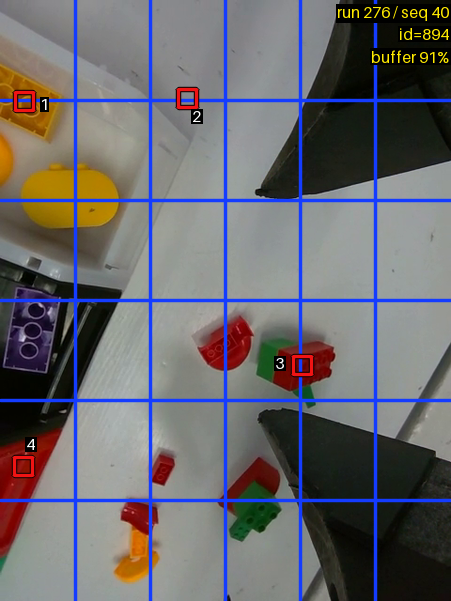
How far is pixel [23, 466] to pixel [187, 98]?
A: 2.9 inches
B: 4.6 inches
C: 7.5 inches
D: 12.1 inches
D: 12.1 inches
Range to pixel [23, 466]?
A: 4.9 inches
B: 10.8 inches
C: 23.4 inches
B: 10.8 inches
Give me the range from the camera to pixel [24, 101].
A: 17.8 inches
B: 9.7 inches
B: 9.7 inches
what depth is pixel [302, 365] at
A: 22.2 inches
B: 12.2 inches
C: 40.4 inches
B: 12.2 inches
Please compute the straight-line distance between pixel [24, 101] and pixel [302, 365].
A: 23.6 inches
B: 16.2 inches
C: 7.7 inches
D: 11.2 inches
D: 11.2 inches
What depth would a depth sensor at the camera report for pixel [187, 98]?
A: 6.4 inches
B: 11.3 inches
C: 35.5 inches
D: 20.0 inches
B: 11.3 inches
